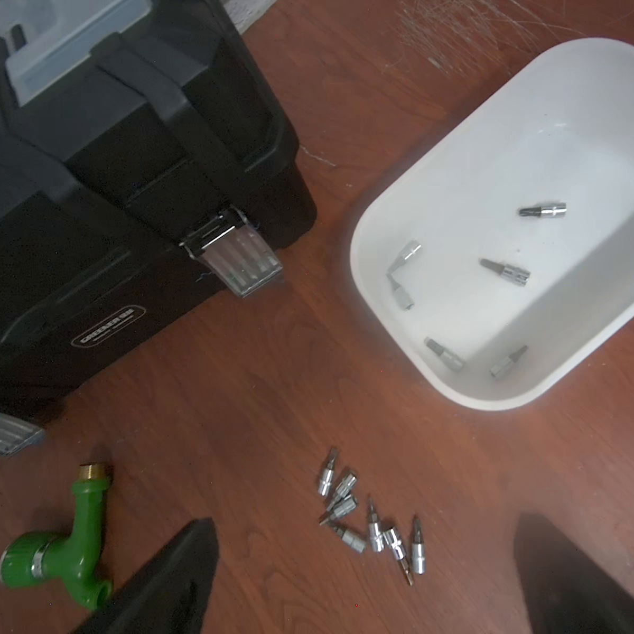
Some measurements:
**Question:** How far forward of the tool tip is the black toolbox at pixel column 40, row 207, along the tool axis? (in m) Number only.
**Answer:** 0.131

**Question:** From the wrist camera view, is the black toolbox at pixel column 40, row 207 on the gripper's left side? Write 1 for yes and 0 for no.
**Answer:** 1

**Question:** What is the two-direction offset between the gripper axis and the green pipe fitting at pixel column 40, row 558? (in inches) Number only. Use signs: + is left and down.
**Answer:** +10.7, +8.0

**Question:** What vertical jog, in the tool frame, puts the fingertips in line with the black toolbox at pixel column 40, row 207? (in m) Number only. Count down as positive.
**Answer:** -0.056

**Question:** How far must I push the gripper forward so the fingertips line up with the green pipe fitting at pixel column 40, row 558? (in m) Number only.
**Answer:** 0.118

